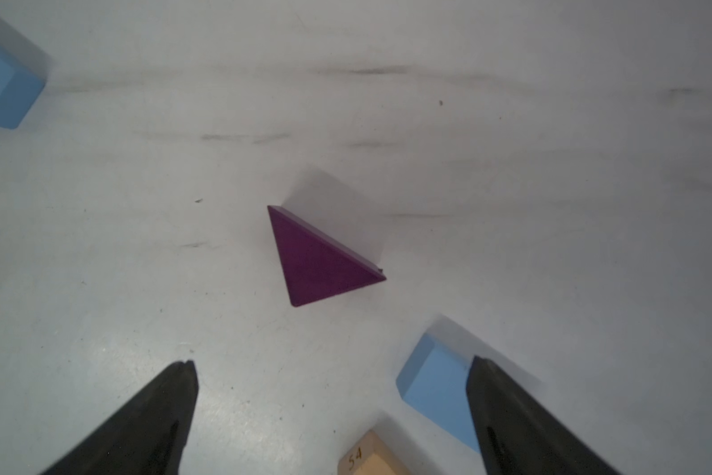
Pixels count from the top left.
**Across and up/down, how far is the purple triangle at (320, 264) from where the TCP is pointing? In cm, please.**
left: 0.7 cm; up: 0.5 cm

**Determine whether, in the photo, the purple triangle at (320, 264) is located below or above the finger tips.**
above

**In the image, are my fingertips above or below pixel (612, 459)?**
above

